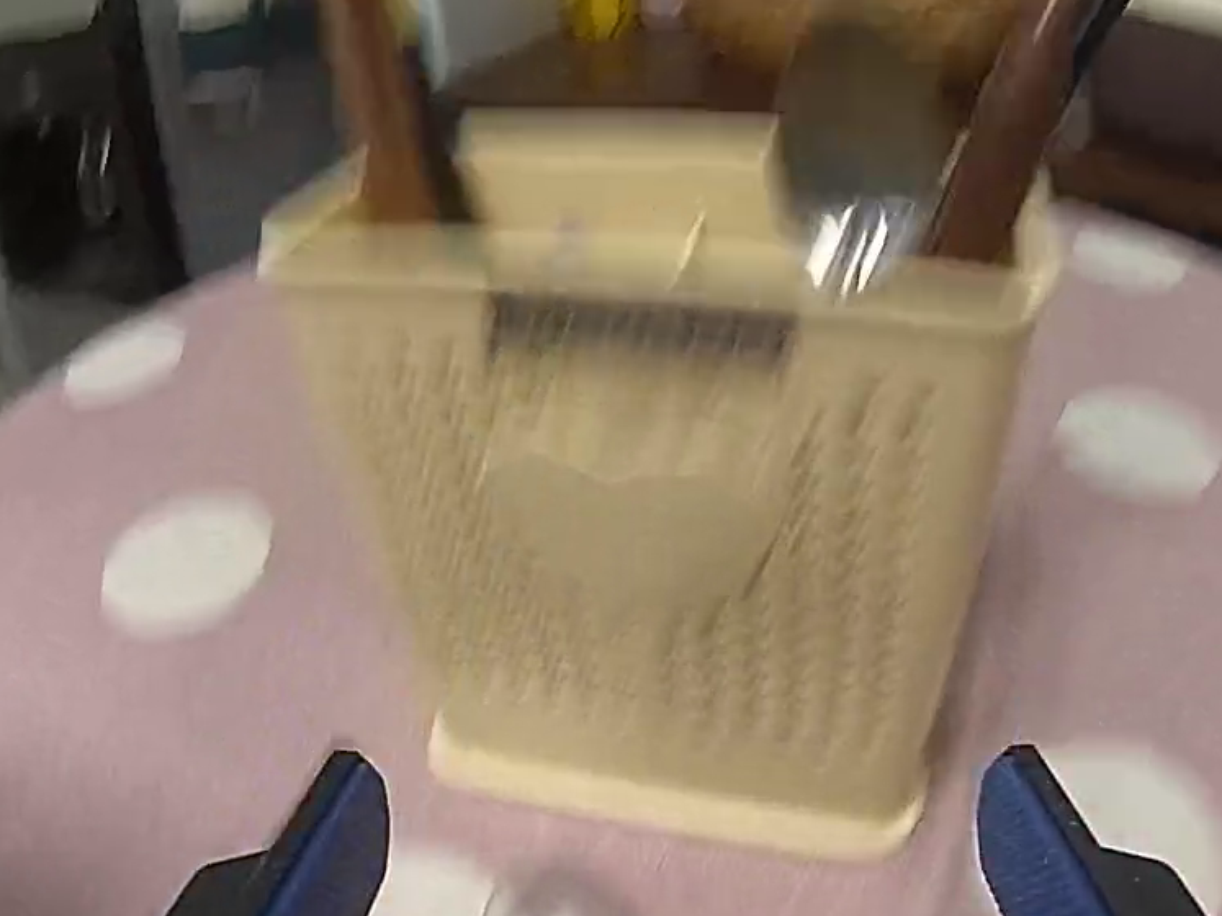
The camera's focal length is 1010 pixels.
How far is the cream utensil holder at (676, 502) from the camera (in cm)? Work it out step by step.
True size ≈ 13.5 cm
Edges: (304, 378), (983, 541)
Size in the image = √((983 - 304)² + (541 - 378)²) = 698 px
Distance = focal length · true size / size in the image = 1010 · 13.5 / 698 = 19.5 cm
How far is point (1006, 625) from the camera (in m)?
0.307
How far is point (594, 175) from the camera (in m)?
0.235
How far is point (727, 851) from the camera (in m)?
0.247
